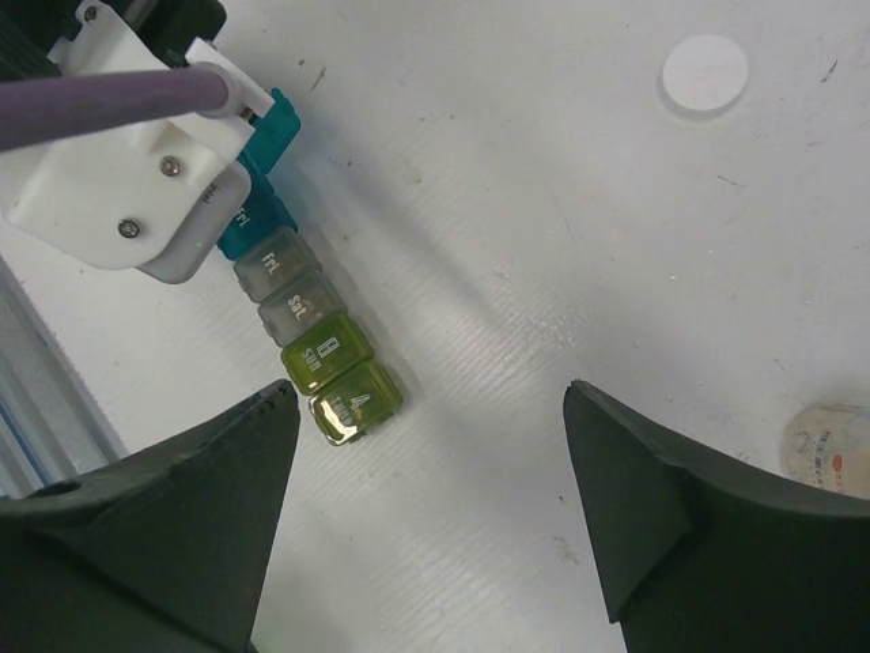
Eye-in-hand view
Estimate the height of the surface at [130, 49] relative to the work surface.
~164 millimeters
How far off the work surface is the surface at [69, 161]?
~170 millimeters
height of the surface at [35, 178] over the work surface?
~171 millimeters
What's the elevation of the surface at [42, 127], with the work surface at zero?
~218 millimeters
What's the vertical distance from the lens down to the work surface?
~271 millimeters
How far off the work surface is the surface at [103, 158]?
~167 millimeters
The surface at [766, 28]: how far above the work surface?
~0 millimeters
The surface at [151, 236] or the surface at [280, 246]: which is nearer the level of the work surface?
the surface at [280, 246]
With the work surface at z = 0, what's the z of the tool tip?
~125 millimeters
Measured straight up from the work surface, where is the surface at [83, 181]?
~167 millimeters
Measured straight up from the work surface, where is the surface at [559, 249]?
~0 millimeters
